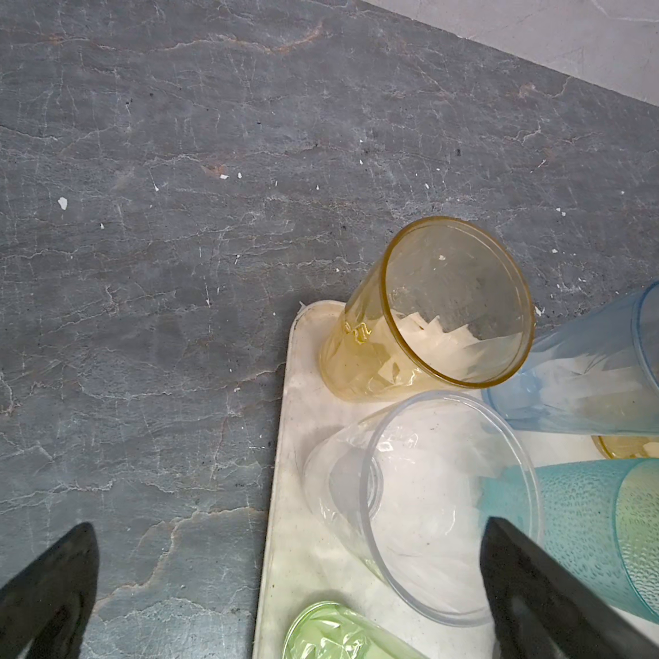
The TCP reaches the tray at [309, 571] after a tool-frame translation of 1.3 centimetres to the right, 17.1 centimetres down and 10.5 centimetres forward.
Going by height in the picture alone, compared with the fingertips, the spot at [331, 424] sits higher.
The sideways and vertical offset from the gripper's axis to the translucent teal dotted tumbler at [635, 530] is 18.1 centimetres to the right and 9.2 centimetres down.
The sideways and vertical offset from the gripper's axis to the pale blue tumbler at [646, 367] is 18.7 centimetres to the right and 2.0 centimetres down.
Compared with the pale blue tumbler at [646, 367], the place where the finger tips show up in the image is lower.
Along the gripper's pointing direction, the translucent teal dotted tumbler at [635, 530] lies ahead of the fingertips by 7.4 centimetres.
